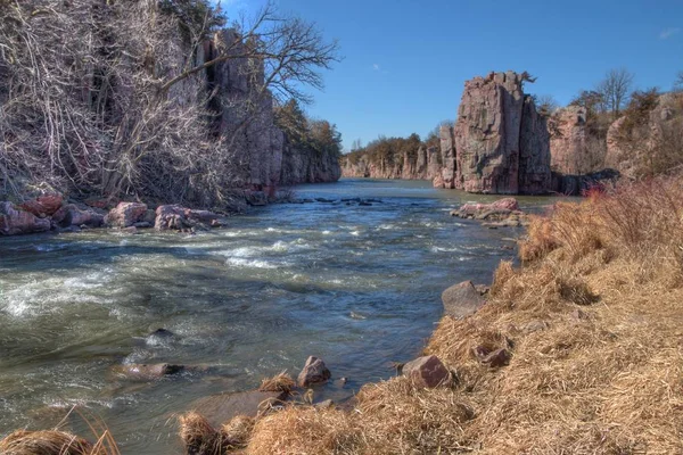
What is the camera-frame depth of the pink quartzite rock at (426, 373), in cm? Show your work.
Edges: (401, 373), (450, 373)
Actual size across the view ≈ 38.6 cm
Size in pixels = 450 - 401 = 49 px
Focal length ≈ 500 px
Depth = focal length × actual size / size in pixels = 500 × 38.6 / 49 = 393.9 cm
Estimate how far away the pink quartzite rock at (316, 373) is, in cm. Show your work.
Edges: (298, 375), (331, 375)
Actual size across the view ≈ 30.1 cm
Size in pixels = 331 - 298 = 33 px
Depth = focal length × actual size / size in pixels = 500 × 30.1 / 33 = 456.1 cm
